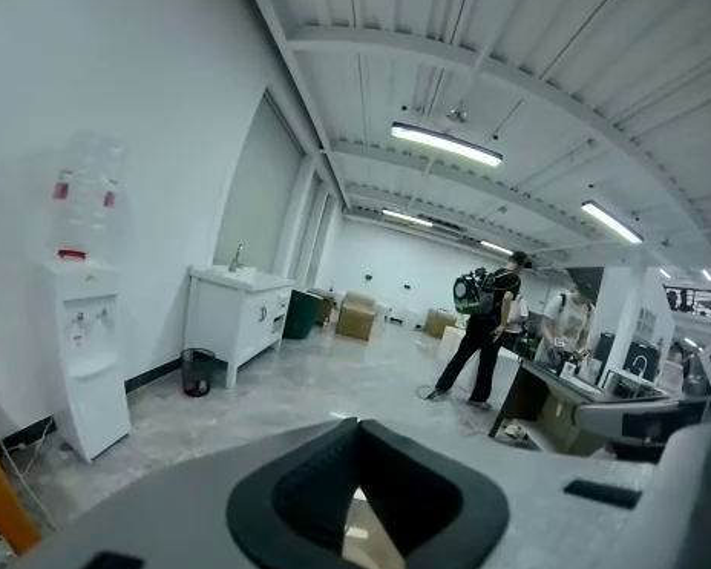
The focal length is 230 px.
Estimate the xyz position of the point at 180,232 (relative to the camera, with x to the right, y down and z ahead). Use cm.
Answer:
(-114.5, -36.5, 130.8)

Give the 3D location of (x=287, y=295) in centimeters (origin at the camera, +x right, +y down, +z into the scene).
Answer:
(-70.3, 10.4, 233.1)

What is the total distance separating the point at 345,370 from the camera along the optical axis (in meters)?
2.384

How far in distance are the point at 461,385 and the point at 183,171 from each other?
350.3 centimetres

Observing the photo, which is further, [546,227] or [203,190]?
[546,227]

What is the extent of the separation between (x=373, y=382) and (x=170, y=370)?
1844 mm

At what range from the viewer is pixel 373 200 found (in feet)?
15.393

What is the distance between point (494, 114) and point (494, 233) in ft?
10.592

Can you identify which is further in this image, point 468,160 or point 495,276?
point 468,160

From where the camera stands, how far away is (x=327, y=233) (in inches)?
180.15

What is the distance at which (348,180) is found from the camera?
15.343 feet

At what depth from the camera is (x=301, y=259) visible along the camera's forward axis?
4293 mm

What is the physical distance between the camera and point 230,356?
1488 millimetres

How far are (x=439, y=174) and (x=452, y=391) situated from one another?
9.689 ft

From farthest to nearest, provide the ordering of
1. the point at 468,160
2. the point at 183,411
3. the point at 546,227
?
the point at 546,227 > the point at 468,160 > the point at 183,411

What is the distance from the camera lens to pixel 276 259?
10.778 ft

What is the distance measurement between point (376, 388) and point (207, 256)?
1914 millimetres

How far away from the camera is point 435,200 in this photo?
4.460 meters

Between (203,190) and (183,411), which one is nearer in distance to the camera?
(183,411)

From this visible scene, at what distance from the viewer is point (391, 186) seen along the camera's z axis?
445.0cm

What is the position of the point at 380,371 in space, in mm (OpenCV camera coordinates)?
(296, 1019, 2564)

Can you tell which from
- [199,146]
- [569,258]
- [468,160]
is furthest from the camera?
[569,258]

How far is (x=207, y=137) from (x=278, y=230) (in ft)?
6.157
